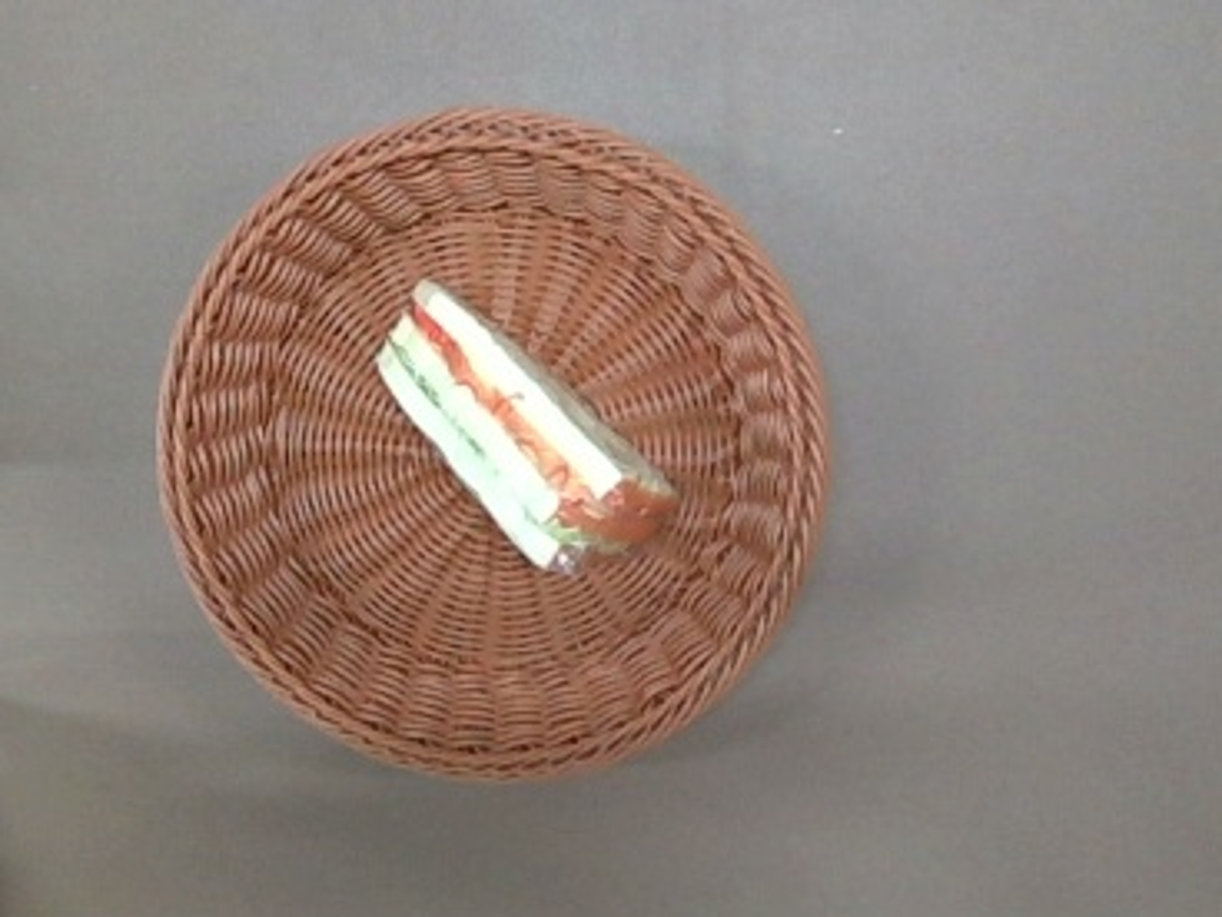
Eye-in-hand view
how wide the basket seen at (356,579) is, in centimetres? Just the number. 29.3
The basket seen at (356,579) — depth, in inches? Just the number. 24.3
